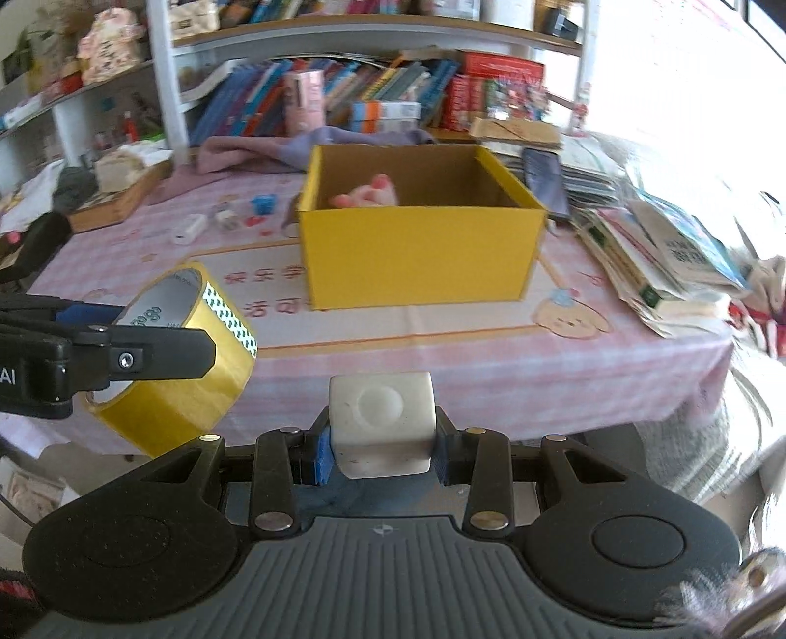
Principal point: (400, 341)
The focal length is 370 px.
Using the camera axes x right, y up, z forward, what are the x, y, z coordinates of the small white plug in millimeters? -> (-236, 172, 512)
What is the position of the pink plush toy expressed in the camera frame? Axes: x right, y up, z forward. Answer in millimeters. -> (-15, 168, 441)
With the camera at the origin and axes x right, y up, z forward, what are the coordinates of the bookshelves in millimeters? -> (-84, 536, 736)
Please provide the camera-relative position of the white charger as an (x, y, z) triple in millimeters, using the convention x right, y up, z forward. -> (-290, 147, 492)
